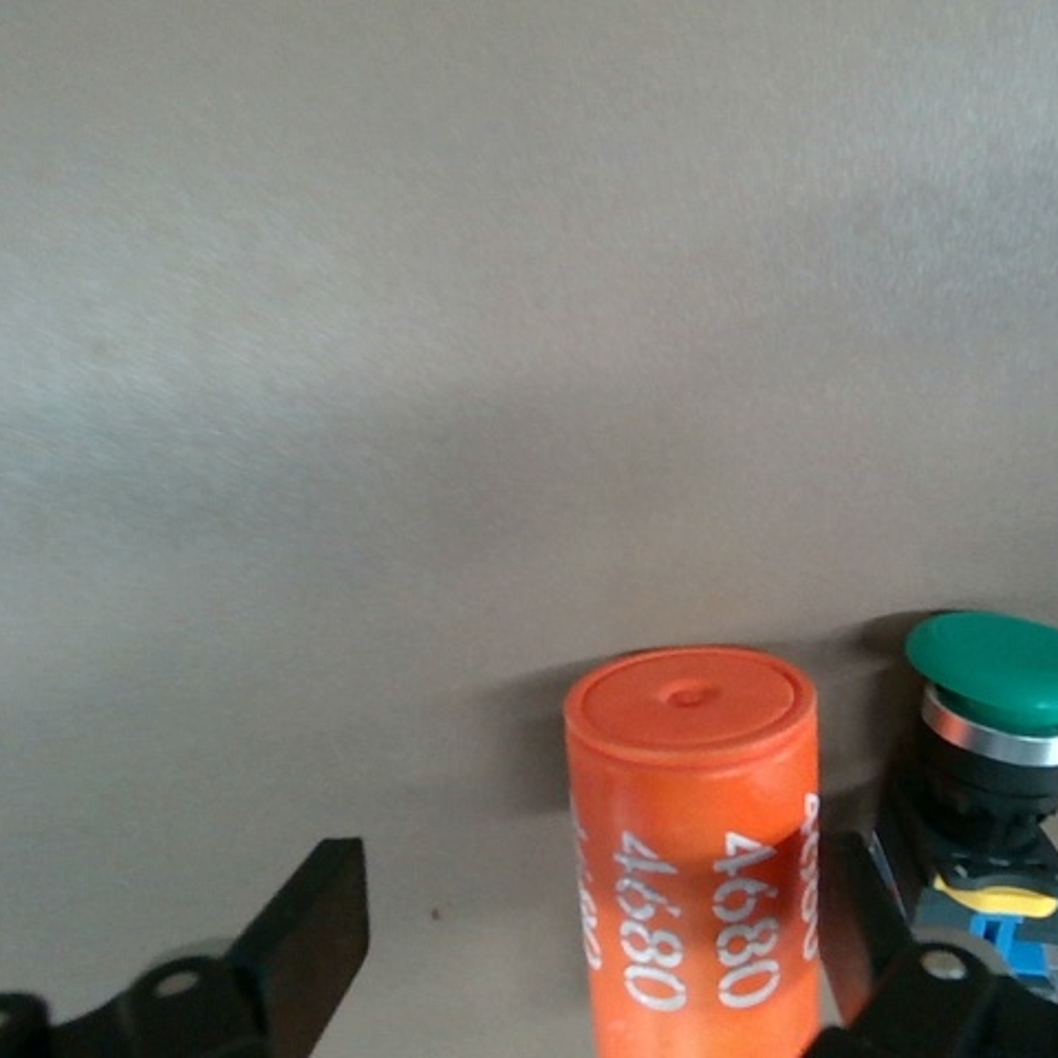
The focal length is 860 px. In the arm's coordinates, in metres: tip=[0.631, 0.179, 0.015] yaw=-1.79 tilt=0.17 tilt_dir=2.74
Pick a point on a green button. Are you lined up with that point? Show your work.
Green button: at (1010, 761)
Going straight down, the gripper lands at: (594, 861)
Offset right in the image ≈ 0.076 m
Offset up in the image ≈ 0.022 m
Image right, in the arm's axes = (cos(yaw), sin(yaw)) = (cos(-1.79), sin(-1.79)) = (-0.217, -0.976)
Image up, in the arm's axes = (-sin(yaw), cos(yaw)) = (0.976, -0.217)
Move = offset right * image right + offset up * image up = 0.076 * (-0.217, -0.976) + 0.022 * (0.976, -0.217) = (0.005, -0.079) m
New position = tip + move = (0.631, 0.179) + (0.005, -0.079) = (0.636, 0.100) m
Distance to move = sqrt(0.005^2 + (-0.079)^2) = 0.079 m
Lined up (within 0.02 m)? 0.079 >= 0.02, so no
